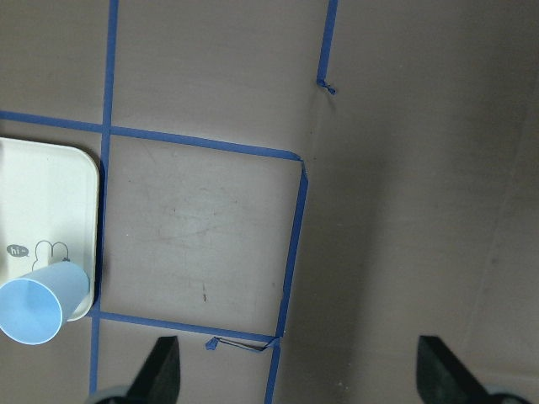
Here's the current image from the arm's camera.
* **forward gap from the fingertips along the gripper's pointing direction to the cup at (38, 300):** 30.4 centimetres.
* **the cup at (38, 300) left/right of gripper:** Left.
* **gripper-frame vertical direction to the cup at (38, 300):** Down.
